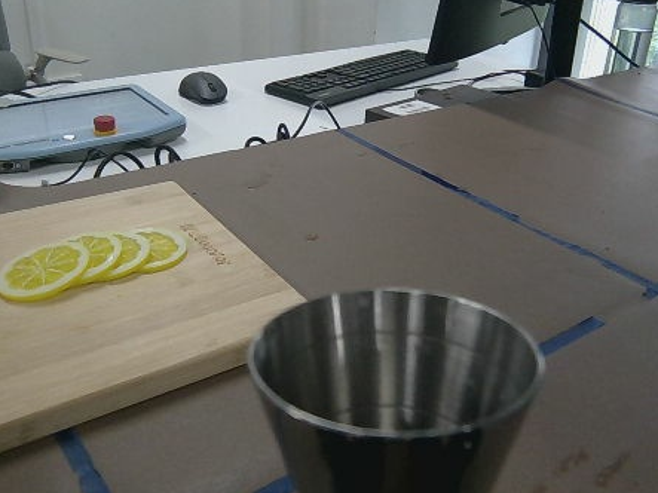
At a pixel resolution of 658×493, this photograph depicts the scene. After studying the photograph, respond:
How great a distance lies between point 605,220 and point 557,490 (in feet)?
1.074

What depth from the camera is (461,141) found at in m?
0.769

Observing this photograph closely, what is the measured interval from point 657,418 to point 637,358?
5.4 cm

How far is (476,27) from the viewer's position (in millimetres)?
977

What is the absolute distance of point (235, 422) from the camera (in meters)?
0.369

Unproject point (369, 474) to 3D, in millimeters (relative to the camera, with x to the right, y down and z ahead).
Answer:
(6, 33, 101)

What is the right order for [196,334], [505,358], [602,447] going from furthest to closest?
1. [196,334]
2. [602,447]
3. [505,358]

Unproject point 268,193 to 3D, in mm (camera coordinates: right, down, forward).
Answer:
(-55, -48, 625)

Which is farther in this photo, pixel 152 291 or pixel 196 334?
pixel 152 291

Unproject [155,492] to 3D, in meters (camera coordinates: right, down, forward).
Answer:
(-0.081, 0.114, 0.327)

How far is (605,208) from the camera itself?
62.3 cm

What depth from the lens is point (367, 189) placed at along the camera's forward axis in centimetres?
64.3

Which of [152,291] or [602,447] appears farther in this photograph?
[152,291]

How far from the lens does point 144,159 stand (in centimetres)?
95.0

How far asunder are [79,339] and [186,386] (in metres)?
0.068

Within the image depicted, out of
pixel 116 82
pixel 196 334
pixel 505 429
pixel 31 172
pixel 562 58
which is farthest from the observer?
pixel 116 82

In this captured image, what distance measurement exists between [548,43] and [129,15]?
1.858m

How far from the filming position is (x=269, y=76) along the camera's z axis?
1357 millimetres

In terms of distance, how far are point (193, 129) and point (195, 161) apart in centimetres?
40.2

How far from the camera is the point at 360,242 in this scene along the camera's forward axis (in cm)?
54.9

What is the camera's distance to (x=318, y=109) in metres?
1.189

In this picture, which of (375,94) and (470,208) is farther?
(375,94)

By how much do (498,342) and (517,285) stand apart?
385 millimetres
